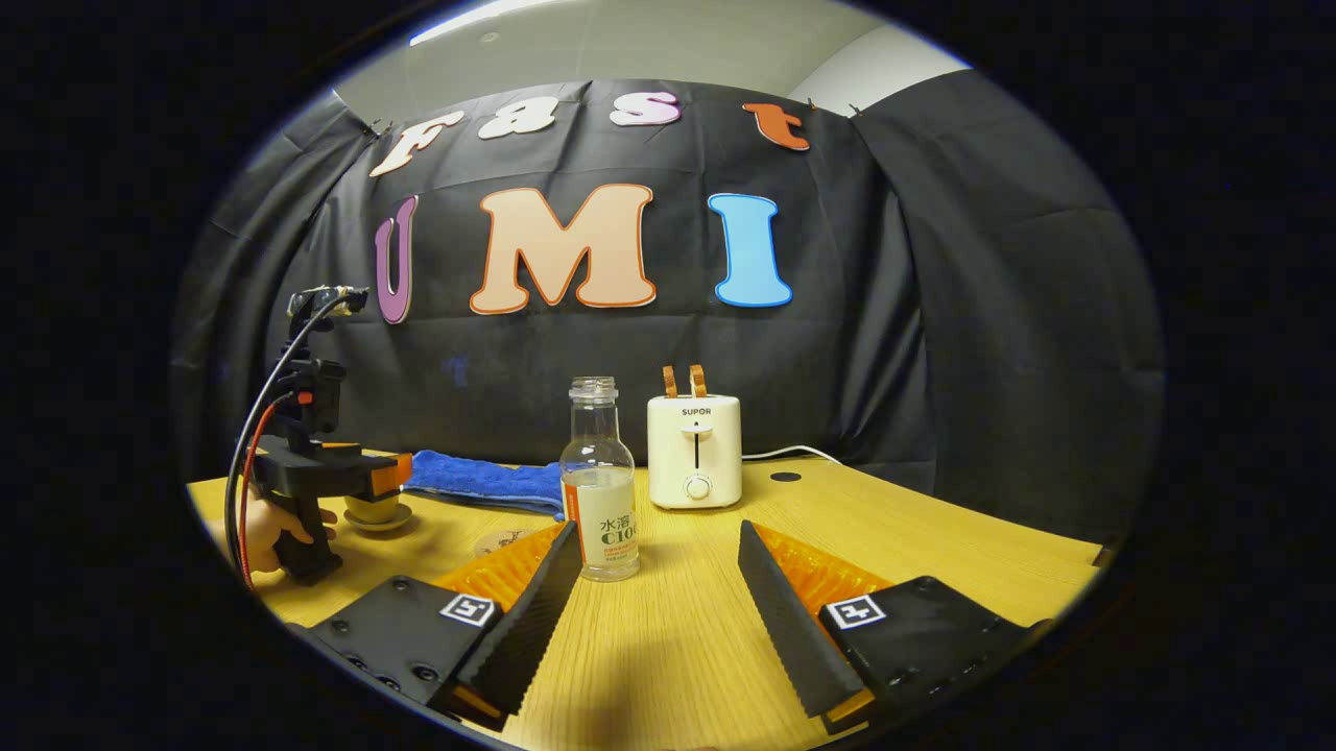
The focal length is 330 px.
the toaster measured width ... 5.0 in.
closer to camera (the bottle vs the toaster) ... The bottle.
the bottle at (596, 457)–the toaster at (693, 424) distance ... 7.7 in.
